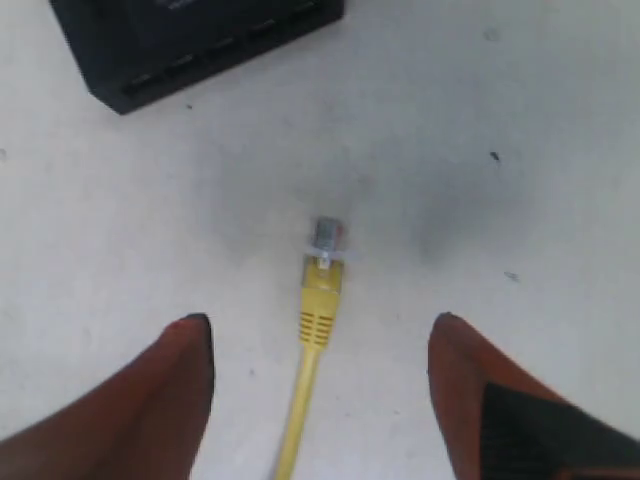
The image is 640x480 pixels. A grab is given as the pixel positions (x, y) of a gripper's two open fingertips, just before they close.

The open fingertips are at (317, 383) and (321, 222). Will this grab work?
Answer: No

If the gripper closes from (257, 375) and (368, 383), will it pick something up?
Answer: No

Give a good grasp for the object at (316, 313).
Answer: [[266, 296], [374, 307]]

